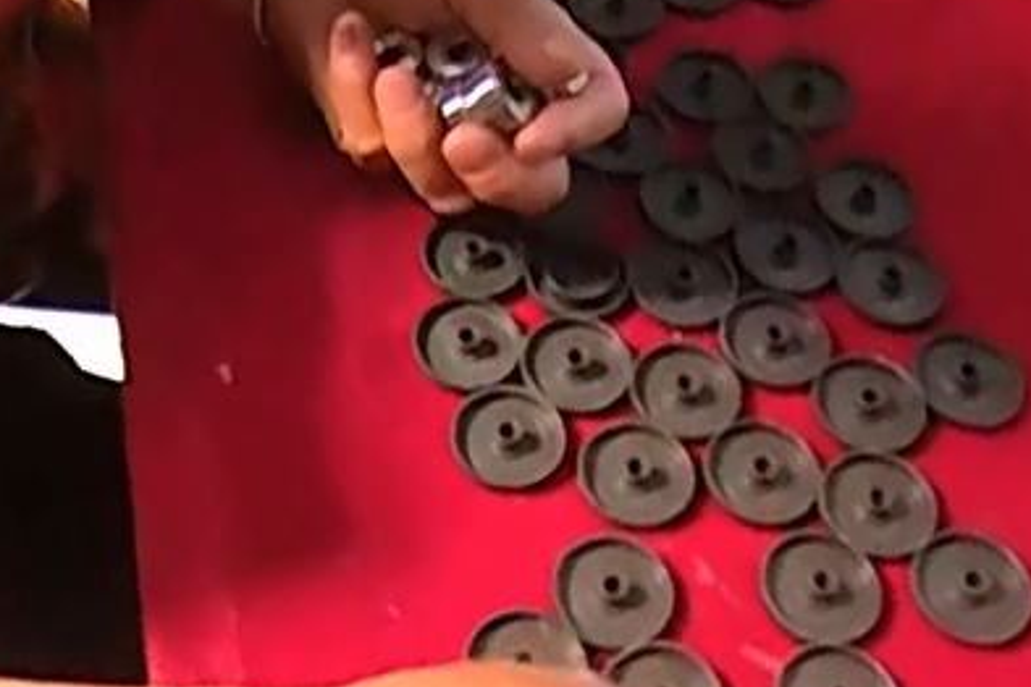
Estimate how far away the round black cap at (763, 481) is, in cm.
45.8
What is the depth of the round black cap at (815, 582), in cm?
43.8
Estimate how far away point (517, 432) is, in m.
0.459
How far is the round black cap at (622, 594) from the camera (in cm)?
43.3
